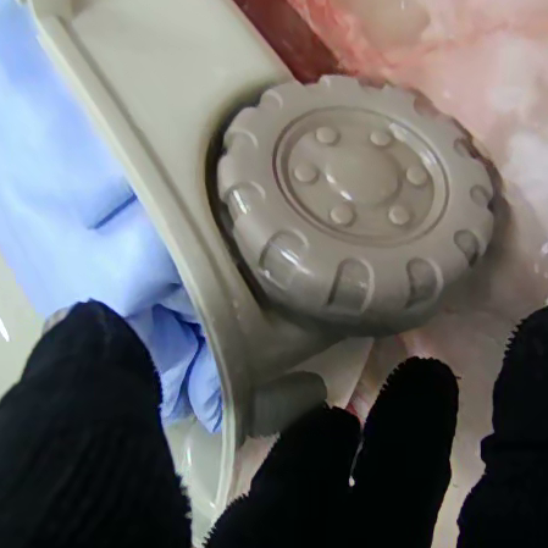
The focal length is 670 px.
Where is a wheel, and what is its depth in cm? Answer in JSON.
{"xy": [355, 201], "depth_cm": 12.7}
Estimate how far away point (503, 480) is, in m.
0.11
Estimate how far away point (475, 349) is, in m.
0.17
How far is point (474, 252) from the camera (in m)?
0.13
